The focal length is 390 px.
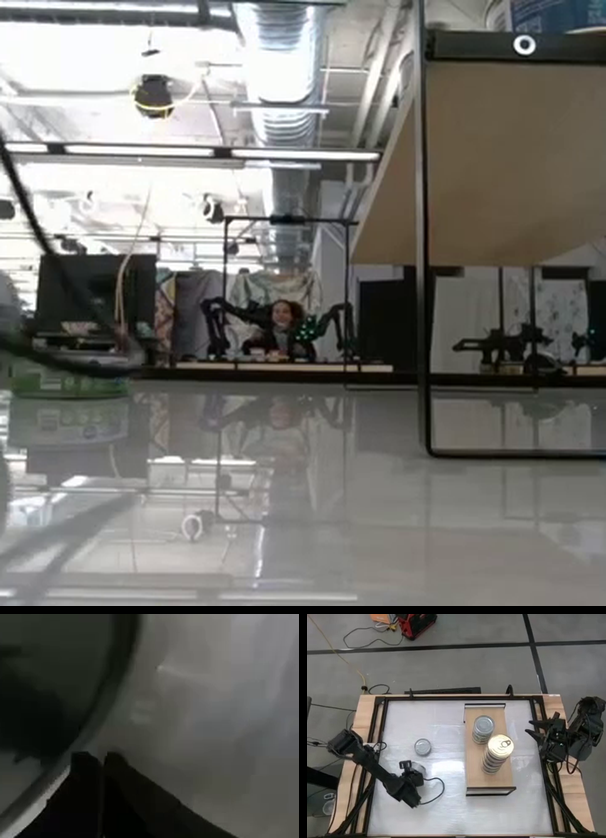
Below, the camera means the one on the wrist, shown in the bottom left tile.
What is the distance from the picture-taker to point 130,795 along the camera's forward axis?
0.262ft

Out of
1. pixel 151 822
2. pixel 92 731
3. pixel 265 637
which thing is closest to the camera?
pixel 151 822

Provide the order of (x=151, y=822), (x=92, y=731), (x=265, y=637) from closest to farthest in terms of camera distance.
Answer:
(x=151, y=822), (x=265, y=637), (x=92, y=731)

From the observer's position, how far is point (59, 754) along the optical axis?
12.1 centimetres

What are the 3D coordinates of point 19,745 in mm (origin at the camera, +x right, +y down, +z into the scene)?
(-41, 6, 117)

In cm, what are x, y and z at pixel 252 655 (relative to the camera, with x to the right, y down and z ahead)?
(2.3, -1.7, 9.6)

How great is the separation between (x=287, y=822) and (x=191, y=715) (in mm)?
33

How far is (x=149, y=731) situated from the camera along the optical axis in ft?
0.354

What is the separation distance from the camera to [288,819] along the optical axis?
0.102 metres

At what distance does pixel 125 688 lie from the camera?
0.108m

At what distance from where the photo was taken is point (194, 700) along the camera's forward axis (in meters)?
0.102

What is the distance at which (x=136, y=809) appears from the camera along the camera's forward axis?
7.3cm

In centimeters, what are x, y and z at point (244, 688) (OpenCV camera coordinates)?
(2.2, -0.9, 9.8)

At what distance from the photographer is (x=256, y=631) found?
95mm

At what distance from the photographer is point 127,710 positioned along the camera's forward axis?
0.358 ft

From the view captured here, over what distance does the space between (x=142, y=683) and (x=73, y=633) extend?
0.025 m

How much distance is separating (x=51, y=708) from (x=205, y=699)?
4.5 centimetres

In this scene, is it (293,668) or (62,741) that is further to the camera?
(62,741)

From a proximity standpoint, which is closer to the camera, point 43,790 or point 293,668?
point 293,668

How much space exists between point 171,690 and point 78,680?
29 mm

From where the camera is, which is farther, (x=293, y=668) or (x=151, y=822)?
(x=293, y=668)

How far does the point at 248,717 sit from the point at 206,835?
1.61 inches

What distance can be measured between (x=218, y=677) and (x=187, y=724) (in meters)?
0.014
